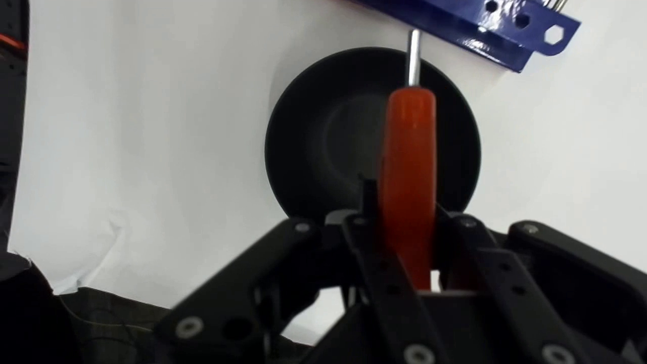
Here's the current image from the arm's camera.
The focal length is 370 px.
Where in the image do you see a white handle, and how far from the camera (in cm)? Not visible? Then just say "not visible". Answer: not visible
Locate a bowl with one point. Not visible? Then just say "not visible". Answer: column 298, row 151
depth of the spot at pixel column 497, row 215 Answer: 34.0 centimetres.
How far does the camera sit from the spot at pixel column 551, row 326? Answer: 7.4 centimetres.
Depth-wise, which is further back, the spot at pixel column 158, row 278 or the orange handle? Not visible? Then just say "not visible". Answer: The spot at pixel column 158, row 278.
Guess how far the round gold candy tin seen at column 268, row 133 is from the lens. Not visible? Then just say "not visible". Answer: not visible
